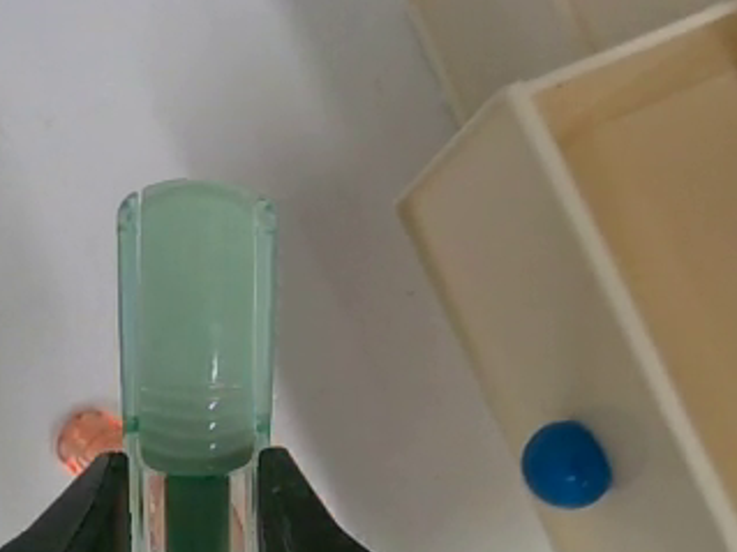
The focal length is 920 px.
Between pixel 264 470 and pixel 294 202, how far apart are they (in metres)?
0.199

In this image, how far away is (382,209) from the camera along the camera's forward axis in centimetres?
33.1

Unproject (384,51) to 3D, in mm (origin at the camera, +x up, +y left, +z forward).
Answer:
(81, -5, 343)

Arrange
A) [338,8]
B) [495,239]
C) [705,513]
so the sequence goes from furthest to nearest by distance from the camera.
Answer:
1. [338,8]
2. [495,239]
3. [705,513]

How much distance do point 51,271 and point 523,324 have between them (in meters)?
0.165

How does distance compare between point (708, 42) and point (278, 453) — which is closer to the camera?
point (278, 453)

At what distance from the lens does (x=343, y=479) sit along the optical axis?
0.308 meters

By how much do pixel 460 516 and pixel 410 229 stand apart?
0.121 metres

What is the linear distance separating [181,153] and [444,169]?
13.1 centimetres

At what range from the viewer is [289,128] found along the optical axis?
0.327 m

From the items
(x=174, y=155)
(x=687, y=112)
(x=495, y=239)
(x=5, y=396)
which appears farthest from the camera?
(x=174, y=155)

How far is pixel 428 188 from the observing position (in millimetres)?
225

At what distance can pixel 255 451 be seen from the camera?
14.6cm

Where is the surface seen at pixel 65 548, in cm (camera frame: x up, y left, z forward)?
(-3.0, 3.3, 9.5)

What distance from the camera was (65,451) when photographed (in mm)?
282

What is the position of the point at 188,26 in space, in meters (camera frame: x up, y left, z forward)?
(0.088, 0.064, 0.325)

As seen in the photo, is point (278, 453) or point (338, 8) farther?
point (338, 8)

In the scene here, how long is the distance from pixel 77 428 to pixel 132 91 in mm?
118

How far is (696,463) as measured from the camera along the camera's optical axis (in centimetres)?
17.2

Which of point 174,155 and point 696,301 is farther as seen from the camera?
point 174,155

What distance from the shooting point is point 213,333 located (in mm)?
144

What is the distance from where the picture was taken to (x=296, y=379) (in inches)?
12.21

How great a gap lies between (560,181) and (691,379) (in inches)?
4.05
